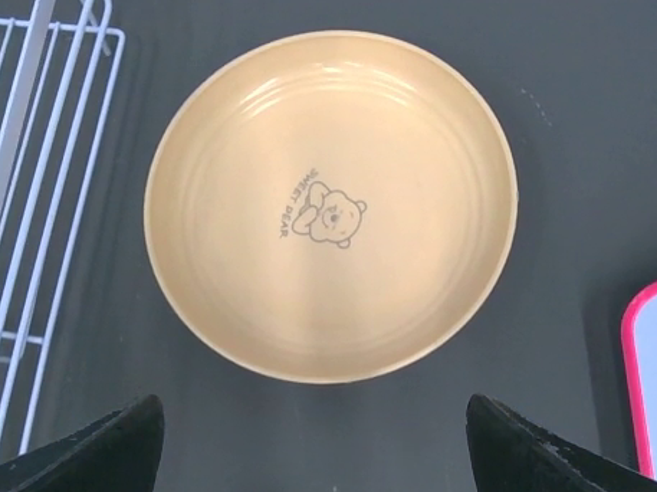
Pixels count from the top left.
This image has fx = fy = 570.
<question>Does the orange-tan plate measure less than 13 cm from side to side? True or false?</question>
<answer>False</answer>
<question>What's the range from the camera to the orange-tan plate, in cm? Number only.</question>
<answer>32.4</answer>
